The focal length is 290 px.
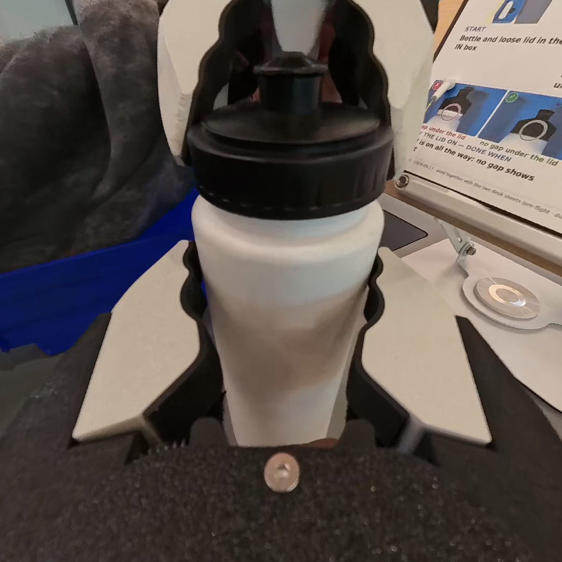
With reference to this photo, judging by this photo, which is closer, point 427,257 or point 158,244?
point 158,244

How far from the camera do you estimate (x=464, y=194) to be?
22.6 centimetres

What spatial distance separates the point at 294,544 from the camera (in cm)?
4.3

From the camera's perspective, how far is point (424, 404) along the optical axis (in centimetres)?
6.5

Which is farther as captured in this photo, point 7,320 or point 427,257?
point 427,257

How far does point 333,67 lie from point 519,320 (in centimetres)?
30.2

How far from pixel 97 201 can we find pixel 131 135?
0.206ft

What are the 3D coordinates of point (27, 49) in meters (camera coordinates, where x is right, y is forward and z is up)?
(-0.162, 0.184, 0.149)

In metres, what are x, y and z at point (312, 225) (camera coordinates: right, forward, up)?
(0.009, 0.084, 0.016)

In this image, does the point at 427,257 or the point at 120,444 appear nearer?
the point at 120,444

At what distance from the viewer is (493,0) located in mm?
222

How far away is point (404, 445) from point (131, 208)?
0.25 meters

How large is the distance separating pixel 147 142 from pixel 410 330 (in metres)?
0.22

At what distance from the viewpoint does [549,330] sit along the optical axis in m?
0.29

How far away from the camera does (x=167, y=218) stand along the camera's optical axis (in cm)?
32.4

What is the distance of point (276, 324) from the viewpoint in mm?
104

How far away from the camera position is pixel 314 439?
164 mm
